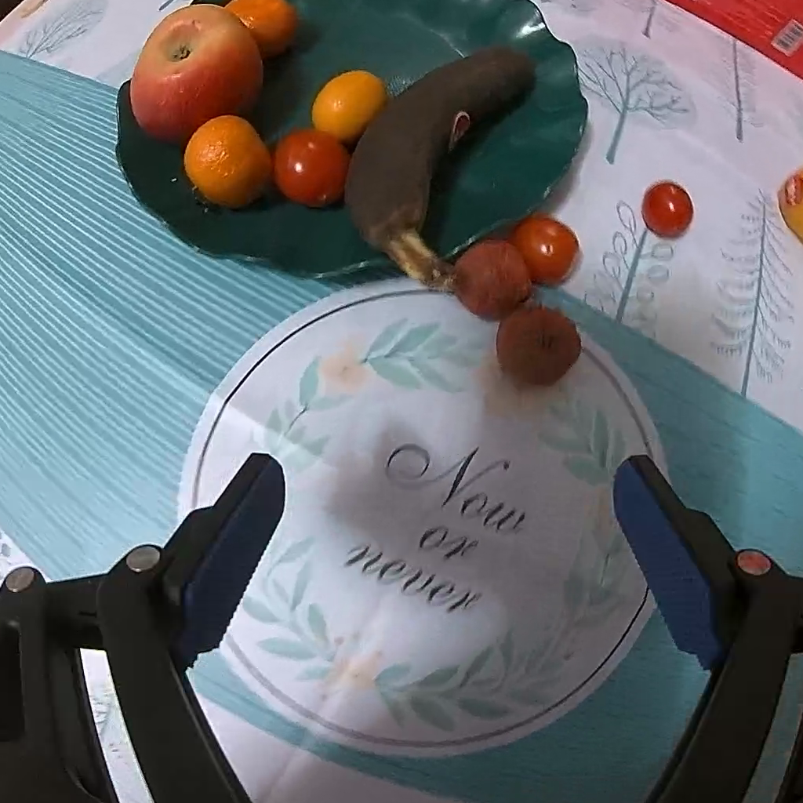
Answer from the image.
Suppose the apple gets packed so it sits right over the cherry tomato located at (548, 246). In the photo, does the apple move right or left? Right
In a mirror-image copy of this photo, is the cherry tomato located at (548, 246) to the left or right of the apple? Left
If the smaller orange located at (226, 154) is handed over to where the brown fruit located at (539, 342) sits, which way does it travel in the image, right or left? Right
